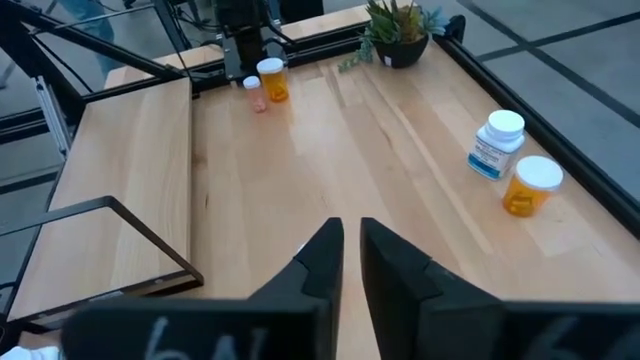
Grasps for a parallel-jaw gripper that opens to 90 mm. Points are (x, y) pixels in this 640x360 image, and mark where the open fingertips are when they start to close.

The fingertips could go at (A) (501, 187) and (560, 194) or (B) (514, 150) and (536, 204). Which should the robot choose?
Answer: A

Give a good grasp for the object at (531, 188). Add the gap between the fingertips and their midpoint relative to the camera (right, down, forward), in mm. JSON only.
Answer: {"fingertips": [[501, 175], [561, 201]], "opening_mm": 67, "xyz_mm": [249, 12, 377]}

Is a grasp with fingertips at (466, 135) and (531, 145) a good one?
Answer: Yes

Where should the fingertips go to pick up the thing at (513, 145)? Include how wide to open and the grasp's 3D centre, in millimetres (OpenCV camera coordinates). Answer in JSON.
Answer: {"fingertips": [[468, 131], [530, 148]], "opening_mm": 74, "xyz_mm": [228, -48, 407]}

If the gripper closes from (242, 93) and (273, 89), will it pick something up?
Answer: No

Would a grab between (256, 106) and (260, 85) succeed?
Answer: No

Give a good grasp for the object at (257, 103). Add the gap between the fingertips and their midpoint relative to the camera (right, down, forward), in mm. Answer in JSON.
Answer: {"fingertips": [[246, 99], [266, 94]], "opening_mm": 37, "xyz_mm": [-109, -142, 567]}

